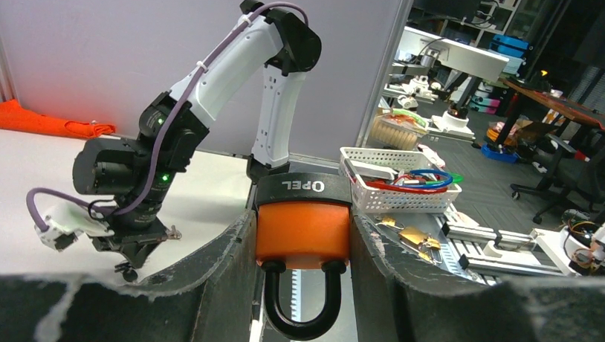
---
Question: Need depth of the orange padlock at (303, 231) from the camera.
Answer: 0.138 m

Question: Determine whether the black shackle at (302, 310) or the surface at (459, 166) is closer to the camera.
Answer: the black shackle at (302, 310)

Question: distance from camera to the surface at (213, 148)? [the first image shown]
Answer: 1.021 m

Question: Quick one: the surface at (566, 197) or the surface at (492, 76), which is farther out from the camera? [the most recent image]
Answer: the surface at (566, 197)

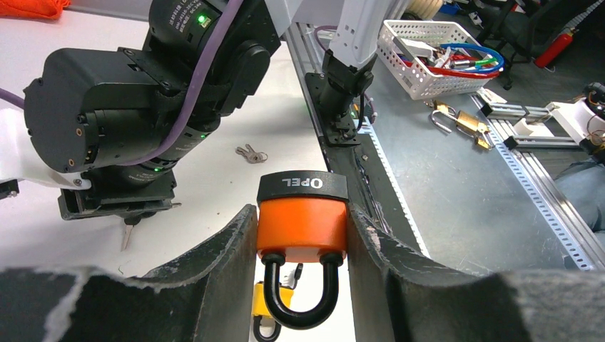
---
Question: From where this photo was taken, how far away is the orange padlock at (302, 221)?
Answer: 0.139 m

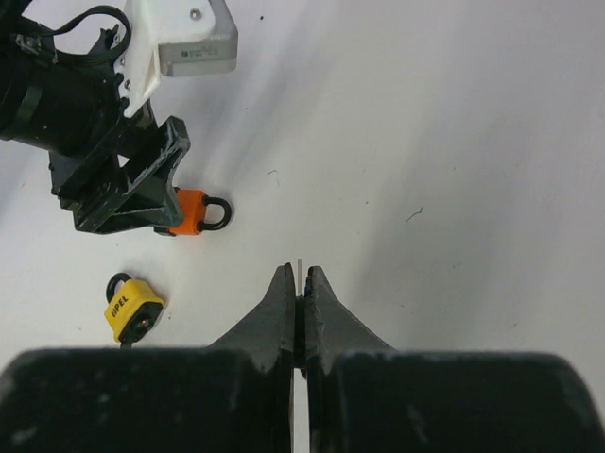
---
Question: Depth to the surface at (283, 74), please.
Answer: 0.411 m

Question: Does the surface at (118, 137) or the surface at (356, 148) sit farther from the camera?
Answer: the surface at (356, 148)

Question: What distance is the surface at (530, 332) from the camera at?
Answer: 0.274 m

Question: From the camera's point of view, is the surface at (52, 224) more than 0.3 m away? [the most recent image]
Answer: yep

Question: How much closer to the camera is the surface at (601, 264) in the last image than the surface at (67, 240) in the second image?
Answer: 0.083 m

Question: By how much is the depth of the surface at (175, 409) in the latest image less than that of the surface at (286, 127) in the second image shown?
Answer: 0.536 m

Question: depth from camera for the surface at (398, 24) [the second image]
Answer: 0.800 m

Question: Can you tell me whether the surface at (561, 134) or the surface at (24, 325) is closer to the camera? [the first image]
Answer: the surface at (24, 325)

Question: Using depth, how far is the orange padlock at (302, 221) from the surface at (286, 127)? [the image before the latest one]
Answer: 0.443 m

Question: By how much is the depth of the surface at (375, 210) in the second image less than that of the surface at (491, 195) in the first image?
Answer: 2.350 m

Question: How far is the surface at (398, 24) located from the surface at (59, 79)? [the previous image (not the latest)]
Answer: 0.810 m

